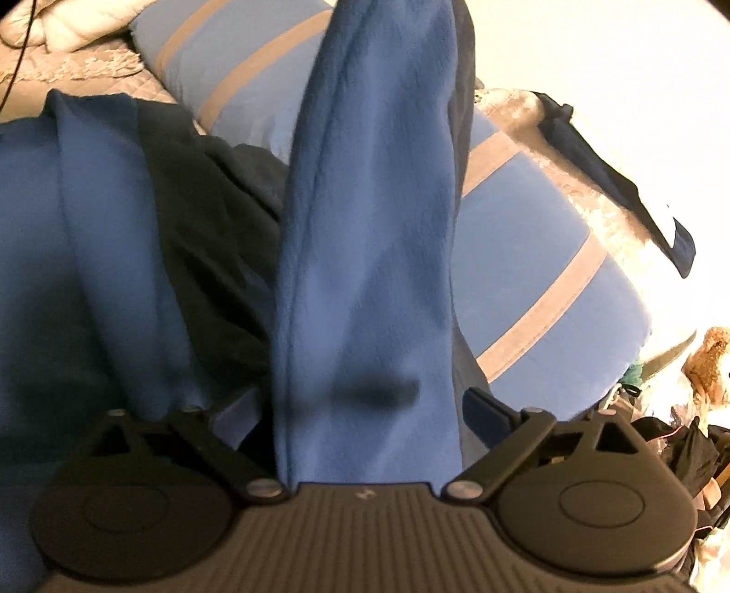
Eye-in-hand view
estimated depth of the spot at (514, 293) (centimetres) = 42
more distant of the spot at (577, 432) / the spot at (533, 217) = spot at (533, 217)
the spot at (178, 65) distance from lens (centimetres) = 45
